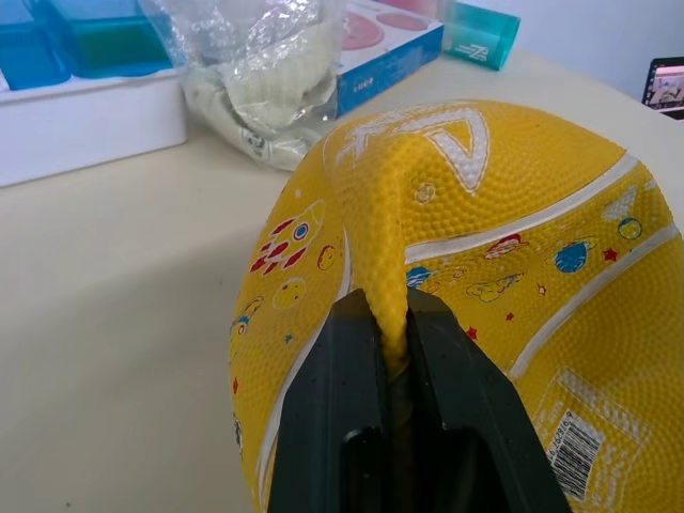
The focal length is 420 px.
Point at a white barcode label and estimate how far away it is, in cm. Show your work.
Location: (575, 444)
Edge pixels: (550, 447), (593, 461)
Apparent size = √((593 − 550)² + (461 − 447)²) = 45 px
True size ≈ 1.4 cm
Distance = focal length × true size / apparent size = 420 × 1.4 / 45 = 13.1 cm
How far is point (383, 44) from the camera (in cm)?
43.7
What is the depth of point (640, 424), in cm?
13.5
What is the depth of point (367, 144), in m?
0.092
